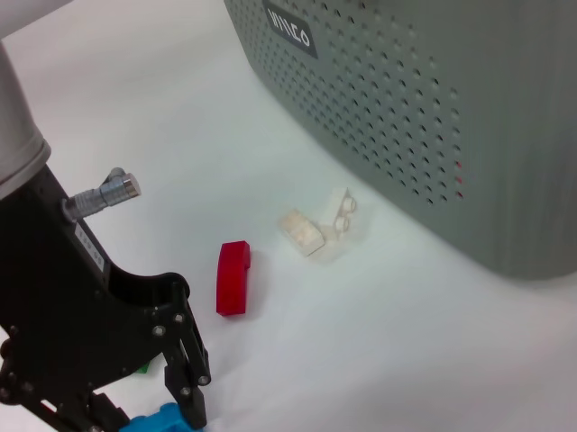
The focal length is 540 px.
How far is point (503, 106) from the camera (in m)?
0.193
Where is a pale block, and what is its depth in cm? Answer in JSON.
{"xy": [302, 232], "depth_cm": 33.7}
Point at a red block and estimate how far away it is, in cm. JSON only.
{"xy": [233, 278], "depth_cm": 31.9}
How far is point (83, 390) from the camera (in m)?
0.228
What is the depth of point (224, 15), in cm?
54.7
